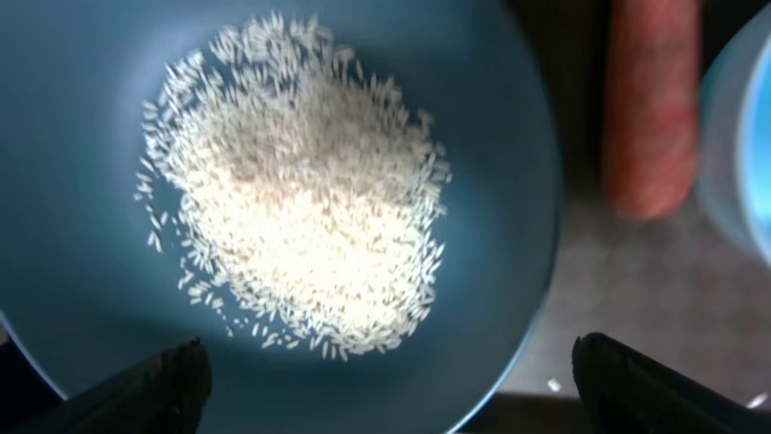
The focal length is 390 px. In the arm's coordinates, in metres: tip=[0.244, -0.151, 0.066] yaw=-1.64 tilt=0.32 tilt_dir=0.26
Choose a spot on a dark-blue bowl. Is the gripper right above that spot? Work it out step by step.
Dark-blue bowl: at (94, 306)
Going straight down, the gripper lands at: (404, 274)
Error right in the picture ≈ -0.133 m
Error up in the picture ≈ -0.017 m
Picture right, in the arm's axes = (cos(yaw), sin(yaw)) = (cos(-1.64), sin(-1.64)) = (-0.069, -0.998)
Picture up, in the arm's axes = (-sin(yaw), cos(yaw)) = (0.998, -0.069)
Move = error right × picture right + error up × picture up = -0.133 × (-0.069, -0.998) + (-0.017) × (0.998, -0.069) = (-0.008, 0.134) m
Target = tip + move = (0.244, -0.151) + (-0.008, 0.134) = (0.236, -0.017) m
Distance to move = √((-0.008)² + 0.134²) = 0.134 m
Lined up (within 0.02 m)? 0.134 ≥ 0.02, so no
